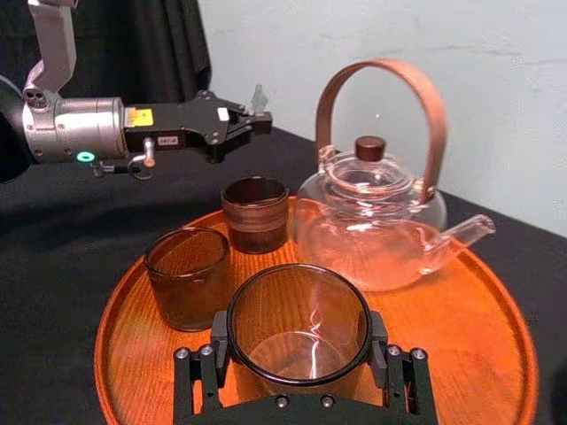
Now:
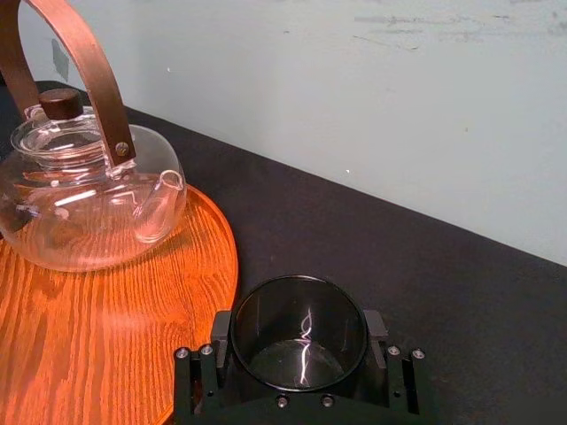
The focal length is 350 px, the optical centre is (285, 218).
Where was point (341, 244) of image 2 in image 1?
out of view
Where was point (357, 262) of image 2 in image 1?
out of view
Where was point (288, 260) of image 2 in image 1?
[553, 311]
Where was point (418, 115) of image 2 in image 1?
out of view
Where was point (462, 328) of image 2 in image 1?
out of view
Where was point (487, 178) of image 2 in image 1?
out of view
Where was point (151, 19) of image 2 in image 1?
[376, 73]
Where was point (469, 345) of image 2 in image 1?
out of view
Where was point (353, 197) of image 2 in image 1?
out of view
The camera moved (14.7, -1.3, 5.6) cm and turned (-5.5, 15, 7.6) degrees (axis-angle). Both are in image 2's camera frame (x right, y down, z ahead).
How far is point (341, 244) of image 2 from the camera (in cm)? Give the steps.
Same point in image 1: out of view, so can't triangulate
Depth by eye ~ 30.8 cm
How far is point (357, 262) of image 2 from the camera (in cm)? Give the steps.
Same point in image 1: out of view, so can't triangulate
Depth by eye ~ 28.9 cm
